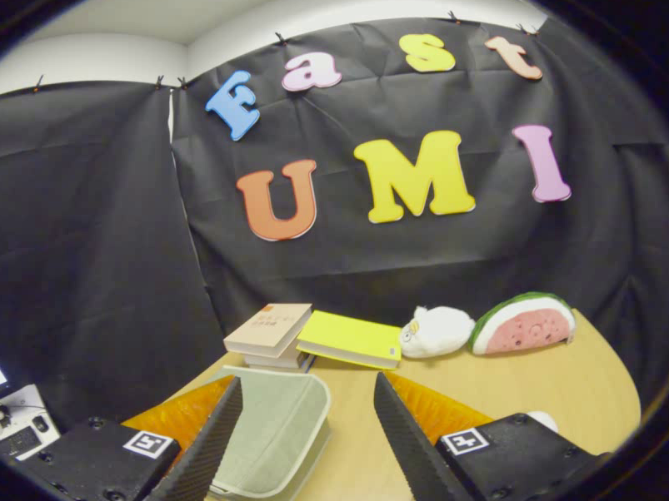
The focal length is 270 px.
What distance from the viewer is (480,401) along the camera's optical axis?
38.2 centimetres

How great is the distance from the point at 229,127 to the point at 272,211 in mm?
458

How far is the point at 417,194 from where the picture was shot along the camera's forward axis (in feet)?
2.544

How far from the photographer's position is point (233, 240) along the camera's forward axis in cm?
97.5

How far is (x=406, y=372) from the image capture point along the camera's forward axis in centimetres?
54.7

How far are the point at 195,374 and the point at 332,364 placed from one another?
693 millimetres

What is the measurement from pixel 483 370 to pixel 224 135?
1.229 metres

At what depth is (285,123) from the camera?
84.9 cm

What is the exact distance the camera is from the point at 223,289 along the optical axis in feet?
3.407

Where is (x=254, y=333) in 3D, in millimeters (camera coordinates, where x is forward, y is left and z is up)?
(615, 196, -235)

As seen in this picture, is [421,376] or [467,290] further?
[467,290]

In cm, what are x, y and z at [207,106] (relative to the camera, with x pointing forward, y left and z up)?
(90.7, 52.8, 73.5)

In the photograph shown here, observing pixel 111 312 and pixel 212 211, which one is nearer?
pixel 111 312

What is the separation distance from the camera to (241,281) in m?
1.007

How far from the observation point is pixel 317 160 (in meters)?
0.848

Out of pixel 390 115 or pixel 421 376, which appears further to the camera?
pixel 390 115

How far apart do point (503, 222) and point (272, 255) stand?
802 millimetres

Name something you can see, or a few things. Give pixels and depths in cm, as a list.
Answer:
- bright yellow flat book (352,338): 61.4 cm
- white plush toy (438,331): 57.1 cm
- watermelon-slice cushion (524,321): 48.5 cm
- beige-covered book (272,329): 62.8 cm
